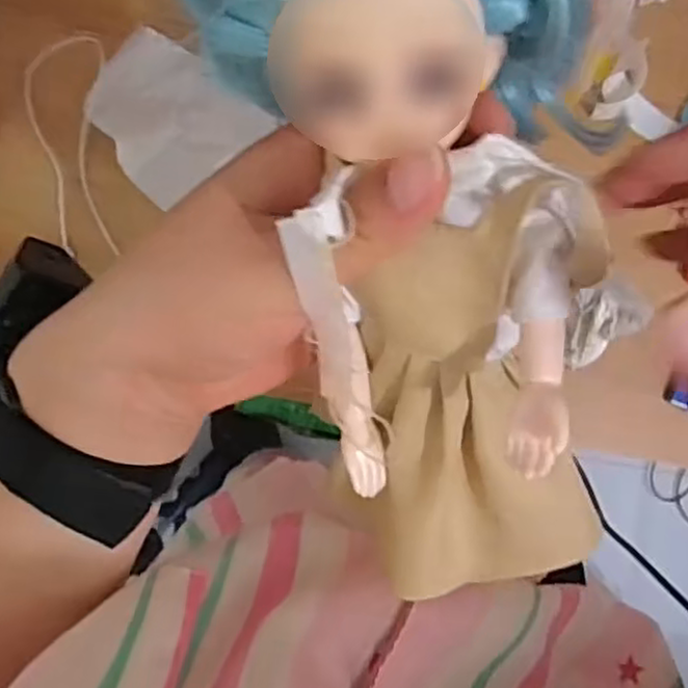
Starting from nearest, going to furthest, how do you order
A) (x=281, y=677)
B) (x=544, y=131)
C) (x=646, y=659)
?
(x=544, y=131) < (x=281, y=677) < (x=646, y=659)

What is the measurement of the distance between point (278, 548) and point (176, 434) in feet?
0.268

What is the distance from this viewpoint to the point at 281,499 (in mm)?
327

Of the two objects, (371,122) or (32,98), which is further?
(32,98)

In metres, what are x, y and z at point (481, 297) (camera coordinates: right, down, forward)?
(0.039, -0.013, 0.207)

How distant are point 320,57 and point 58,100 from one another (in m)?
0.545

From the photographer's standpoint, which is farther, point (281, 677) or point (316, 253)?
point (281, 677)

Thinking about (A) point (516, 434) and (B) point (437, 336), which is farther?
(B) point (437, 336)

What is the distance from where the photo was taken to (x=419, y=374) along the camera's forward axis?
9.02 inches

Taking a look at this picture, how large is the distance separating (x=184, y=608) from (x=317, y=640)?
49 mm

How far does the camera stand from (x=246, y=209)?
0.659 ft

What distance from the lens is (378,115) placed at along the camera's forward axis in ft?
0.590

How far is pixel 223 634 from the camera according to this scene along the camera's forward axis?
0.267 meters

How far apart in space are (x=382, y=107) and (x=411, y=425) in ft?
0.338

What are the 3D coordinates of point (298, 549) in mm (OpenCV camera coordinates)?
(-19, 86, 312)

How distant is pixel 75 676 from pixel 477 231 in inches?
7.04

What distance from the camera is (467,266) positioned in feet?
0.669

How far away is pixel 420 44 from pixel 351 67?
17 mm

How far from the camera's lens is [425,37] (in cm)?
17.0

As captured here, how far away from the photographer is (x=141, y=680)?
23.8 centimetres

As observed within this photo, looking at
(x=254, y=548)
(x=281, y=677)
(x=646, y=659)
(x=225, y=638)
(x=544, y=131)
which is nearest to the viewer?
(x=544, y=131)

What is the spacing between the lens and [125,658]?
240mm

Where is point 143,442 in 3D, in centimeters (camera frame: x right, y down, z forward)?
(-6.7, 3.3, 24.9)
